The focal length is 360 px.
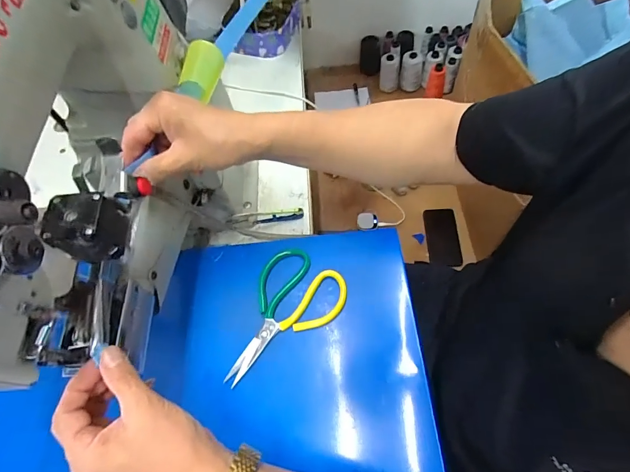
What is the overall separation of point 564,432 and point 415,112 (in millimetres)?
312

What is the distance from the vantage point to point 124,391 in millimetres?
284

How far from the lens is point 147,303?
36.7cm

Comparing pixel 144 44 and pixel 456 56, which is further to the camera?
pixel 456 56

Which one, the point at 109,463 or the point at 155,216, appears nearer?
the point at 109,463

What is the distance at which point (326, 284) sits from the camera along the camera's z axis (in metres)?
0.493

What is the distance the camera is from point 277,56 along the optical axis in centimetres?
77.3

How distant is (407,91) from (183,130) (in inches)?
41.66

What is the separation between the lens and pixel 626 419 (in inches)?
7.07

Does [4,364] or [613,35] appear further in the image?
[613,35]

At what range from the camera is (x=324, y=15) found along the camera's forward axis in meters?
1.036

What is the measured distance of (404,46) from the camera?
4.183 ft

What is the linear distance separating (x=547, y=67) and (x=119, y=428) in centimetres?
90.7

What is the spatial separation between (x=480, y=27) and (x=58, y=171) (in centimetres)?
90.5

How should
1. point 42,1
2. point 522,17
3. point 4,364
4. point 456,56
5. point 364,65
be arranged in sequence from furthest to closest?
1. point 364,65
2. point 456,56
3. point 522,17
4. point 42,1
5. point 4,364

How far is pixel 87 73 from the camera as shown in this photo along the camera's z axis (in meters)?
0.380

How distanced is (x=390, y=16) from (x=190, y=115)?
3.449 feet

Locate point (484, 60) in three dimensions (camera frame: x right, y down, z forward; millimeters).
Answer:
(398, -406, 838)

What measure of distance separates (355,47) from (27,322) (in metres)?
1.272

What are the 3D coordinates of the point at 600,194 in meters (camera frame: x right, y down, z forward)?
(0.199, -0.028, 0.239)

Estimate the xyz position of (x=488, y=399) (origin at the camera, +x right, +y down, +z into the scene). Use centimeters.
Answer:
(17.1, 16.2, 33.3)

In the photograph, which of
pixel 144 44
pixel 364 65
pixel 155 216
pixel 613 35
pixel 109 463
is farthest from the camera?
pixel 364 65

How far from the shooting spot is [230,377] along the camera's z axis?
0.447 meters
